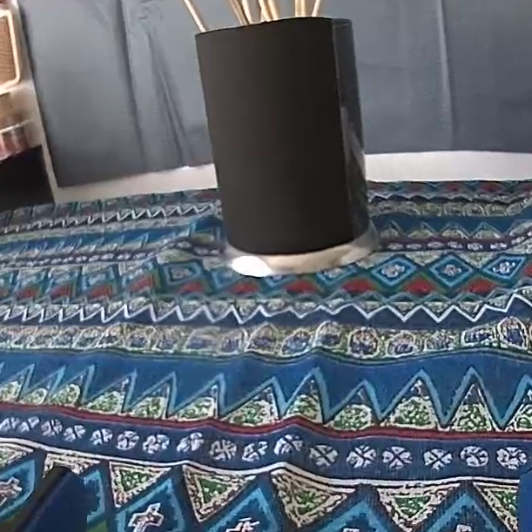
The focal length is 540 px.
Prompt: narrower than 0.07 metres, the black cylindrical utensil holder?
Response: no

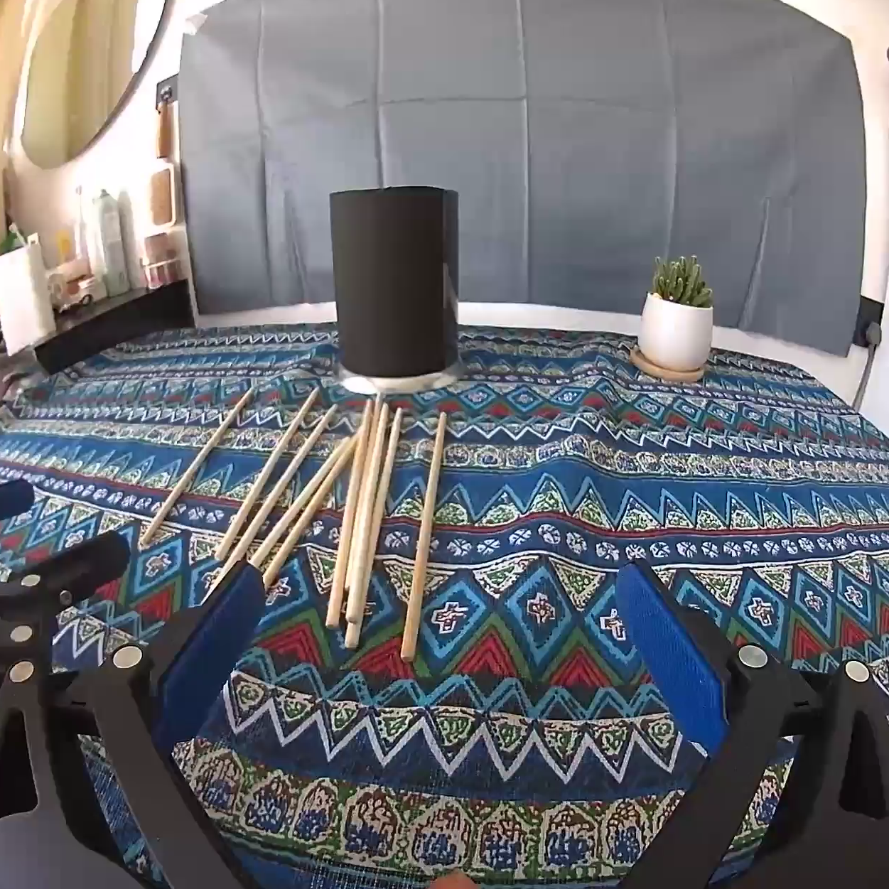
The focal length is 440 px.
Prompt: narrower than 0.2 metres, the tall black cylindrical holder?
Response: yes

